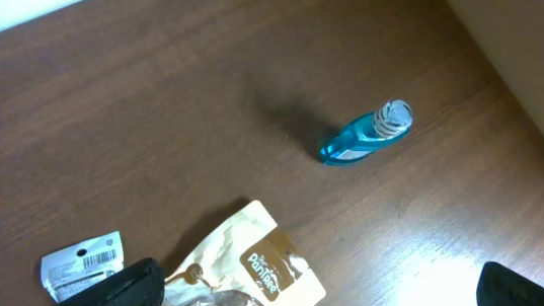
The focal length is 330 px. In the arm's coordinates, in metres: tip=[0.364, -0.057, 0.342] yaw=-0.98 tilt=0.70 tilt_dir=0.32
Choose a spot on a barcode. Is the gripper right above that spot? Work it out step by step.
Barcode: pixel (100, 258)
Going straight down, the gripper lands at: (262, 246)
Gap right in the picture: about -0.182 m
Gap up in the picture: about -0.016 m
Picture right, in the arm's axes = (cos(yaw), sin(yaw)) = (cos(-0.98), sin(-0.98)) = (0.557, -0.830)
Picture up, in the arm's axes = (-sin(yaw), cos(yaw)) = (0.830, 0.557)
Move = gap right * picture right + gap up * picture up = -0.182 * (0.557, -0.830) + (-0.016) * (0.830, 0.557) = (-0.115, 0.142) m
New position = tip + move = (0.364, -0.057) + (-0.115, 0.142) = (0.249, 0.085) m
Length of the move = sqrt((-0.115)^2 + 0.142^2) = 0.183 m
Lined up (within 0.02 m)? 0.183 >= 0.02, so no
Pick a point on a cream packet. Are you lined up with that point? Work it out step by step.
Cream packet: pixel (242, 286)
Going straight down, the gripper lands at: (262, 246)
Gap right in the picture: about -0.020 m
Gap up in the picture: about -0.046 m
Picture right, in the arm's axes = (cos(yaw), sin(yaw)) = (cos(-0.98), sin(-0.98)) = (0.557, -0.830)
Picture up, in the arm's axes = (-sin(yaw), cos(yaw)) = (0.830, 0.557)
Move = gap right * picture right + gap up * picture up = -0.020 * (0.557, -0.830) + (-0.046) * (0.830, 0.557) = (-0.049, -0.009) m
New position = tip + move = (0.364, -0.057) + (-0.049, -0.009) = (0.315, -0.066) m
Length of the move = sqrt((-0.049)^2 + (-0.009)^2) = 0.050 m
Lined up (within 0.02 m)? 0.050 >= 0.02, so no
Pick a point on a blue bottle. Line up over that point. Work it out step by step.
Blue bottle: pixel (381, 127)
Going straight down, the gripper lands at: (262, 246)
Gap right in the picture: about 0.105 m
Gap up in the picture: about 0.119 m
Picture right, in the arm's axes = (cos(yaw), sin(yaw)) = (cos(-0.98), sin(-0.98)) = (0.557, -0.830)
Picture up, in the arm's axes = (-sin(yaw), cos(yaw)) = (0.830, 0.557)
Move = gap right * picture right + gap up * picture up = 0.105 * (0.557, -0.830) + 0.119 * (0.830, 0.557) = (0.157, -0.021) m
New position = tip + move = (0.364, -0.057) + (0.157, -0.021) = (0.521, -0.078) m
Length of the move = sqrt(0.157^2 + (-0.021)^2) = 0.158 m
Lined up before moving (within 0.02 m)? 0.158 >= 0.02, so no
